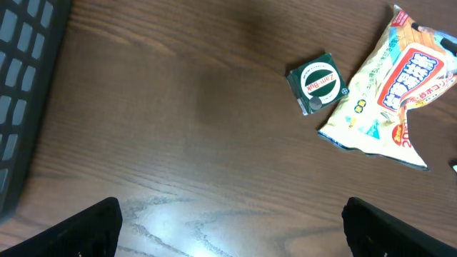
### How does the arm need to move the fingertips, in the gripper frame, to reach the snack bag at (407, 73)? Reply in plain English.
0.219 m to the right, 0.009 m up and 0.214 m forward in the hand's frame.

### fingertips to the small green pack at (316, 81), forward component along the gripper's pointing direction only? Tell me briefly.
Roughly 0.232 m.

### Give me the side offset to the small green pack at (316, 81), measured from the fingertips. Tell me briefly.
0.114 m to the right or so.

